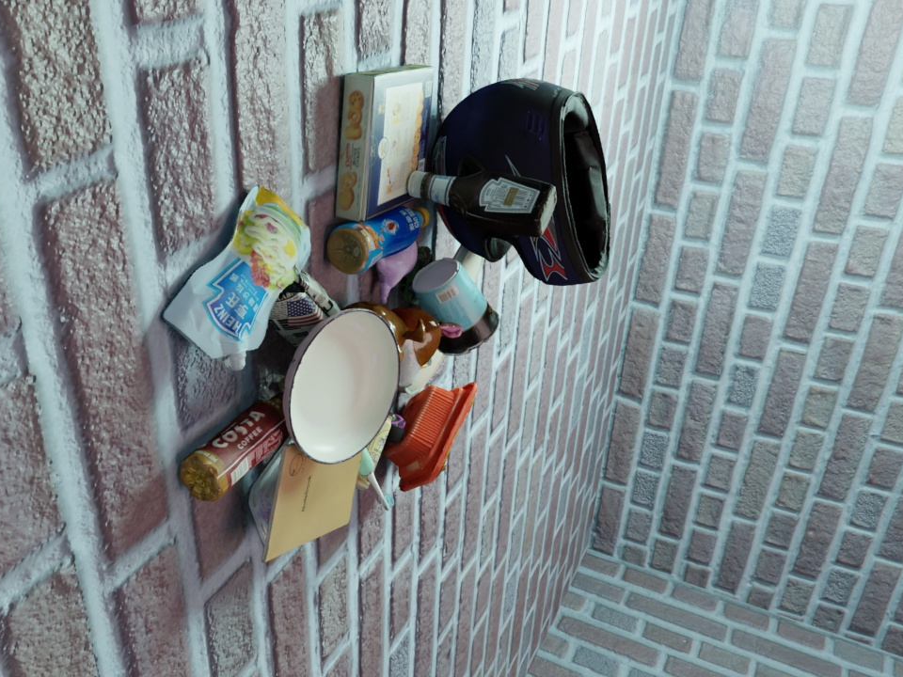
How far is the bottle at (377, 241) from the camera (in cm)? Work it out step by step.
Edges: (326, 255), (430, 220)
Actual size: about 14.8 cm
Apparent size = sqrt((430 - 326)^2 + (255 - 220)^2) = 110 px
Focal length: about 860 px
Distance from the camera = focal length * actual size / apparent size = 860 * 14.8 / 110 = 115.7 cm
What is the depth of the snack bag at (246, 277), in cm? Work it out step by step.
Edges: (293, 210), (196, 346)
Actual size: about 17.6 cm
Apparent size = sqrt((293 - 196)^2 + (346 - 210)^2) = 167 px
Distance from the camera = focal length * actual size / apparent size = 860 * 17.6 / 167 = 90.6 cm
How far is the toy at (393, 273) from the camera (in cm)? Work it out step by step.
Edges: (417, 246), (378, 298)
Actual size: about 9.5 cm
Apparent size = sqrt((417 - 378)^2 + (298 - 246)^2) = 65 px
Distance from the camera = focal length * actual size / apparent size = 860 * 9.5 / 65 = 125.7 cm
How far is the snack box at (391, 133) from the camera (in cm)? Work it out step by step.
Edges: (384, 68), (376, 214)
Actual size: about 19.2 cm
Apparent size = sqrt((384 - 376)^2 + (214 - 68)^2) = 146 px
Distance from the camera = focal length * actual size / apparent size = 860 * 19.2 / 146 = 113.1 cm
